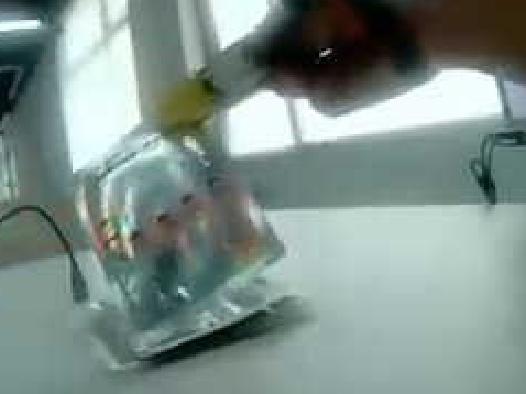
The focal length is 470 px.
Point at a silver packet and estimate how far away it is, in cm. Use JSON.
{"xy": [183, 241], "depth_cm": 34.0}
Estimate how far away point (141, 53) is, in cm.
266.3
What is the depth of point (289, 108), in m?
1.973
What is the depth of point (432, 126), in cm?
144.4
